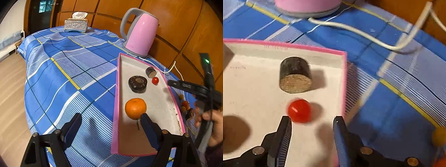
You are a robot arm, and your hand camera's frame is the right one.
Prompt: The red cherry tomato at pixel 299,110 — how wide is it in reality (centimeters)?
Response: 2.6

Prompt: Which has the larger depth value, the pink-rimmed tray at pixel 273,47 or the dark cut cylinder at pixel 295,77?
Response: pink-rimmed tray

